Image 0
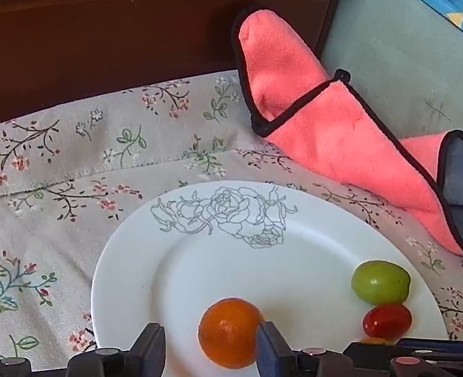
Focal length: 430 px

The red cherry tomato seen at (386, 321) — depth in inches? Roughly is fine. about 9 inches
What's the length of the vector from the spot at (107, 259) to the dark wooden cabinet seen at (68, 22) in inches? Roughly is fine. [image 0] about 7 inches
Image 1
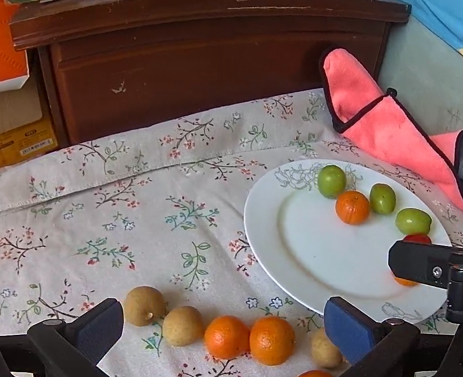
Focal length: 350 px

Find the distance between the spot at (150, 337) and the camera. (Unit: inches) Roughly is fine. about 9 inches
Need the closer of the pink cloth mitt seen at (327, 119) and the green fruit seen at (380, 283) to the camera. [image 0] the green fruit
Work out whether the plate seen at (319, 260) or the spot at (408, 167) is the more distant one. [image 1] the spot at (408, 167)
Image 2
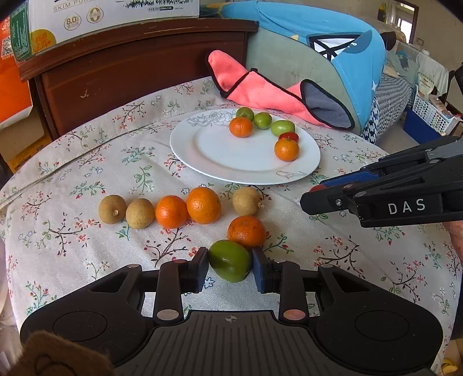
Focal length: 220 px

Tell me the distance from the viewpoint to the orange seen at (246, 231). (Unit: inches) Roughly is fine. about 7 inches
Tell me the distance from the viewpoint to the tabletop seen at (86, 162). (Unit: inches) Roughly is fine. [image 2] about 10 inches
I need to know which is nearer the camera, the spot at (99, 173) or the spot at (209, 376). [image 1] the spot at (209, 376)
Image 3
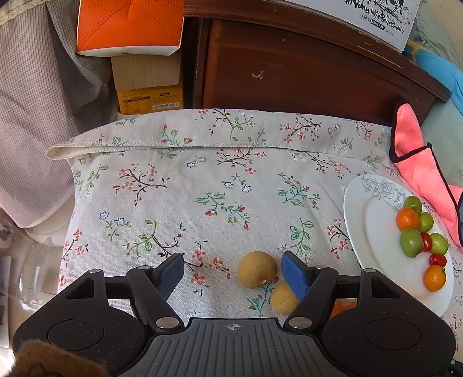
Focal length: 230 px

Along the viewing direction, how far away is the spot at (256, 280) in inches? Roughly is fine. about 6 inches
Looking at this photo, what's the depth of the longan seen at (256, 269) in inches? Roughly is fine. about 6 inches
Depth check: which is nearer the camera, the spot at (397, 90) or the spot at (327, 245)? the spot at (327, 245)
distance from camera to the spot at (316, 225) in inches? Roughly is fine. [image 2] about 8 inches
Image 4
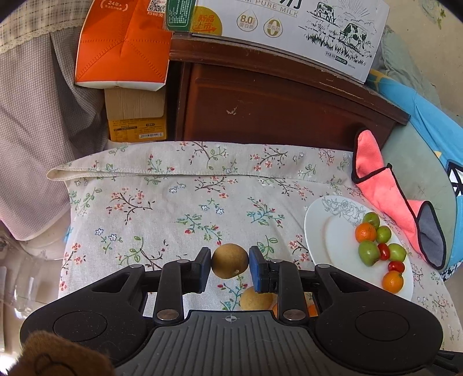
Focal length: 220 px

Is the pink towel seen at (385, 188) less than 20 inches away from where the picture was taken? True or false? true
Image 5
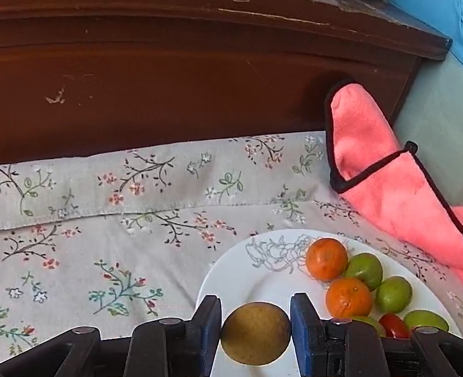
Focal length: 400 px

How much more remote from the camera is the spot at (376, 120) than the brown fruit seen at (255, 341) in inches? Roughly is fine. about 10 inches
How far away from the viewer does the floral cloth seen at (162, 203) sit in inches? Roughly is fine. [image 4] about 10 inches
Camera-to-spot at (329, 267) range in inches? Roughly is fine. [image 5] about 11 inches
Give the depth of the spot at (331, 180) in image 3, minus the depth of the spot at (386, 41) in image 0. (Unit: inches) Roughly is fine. -5 inches
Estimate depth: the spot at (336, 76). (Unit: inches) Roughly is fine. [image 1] about 17 inches
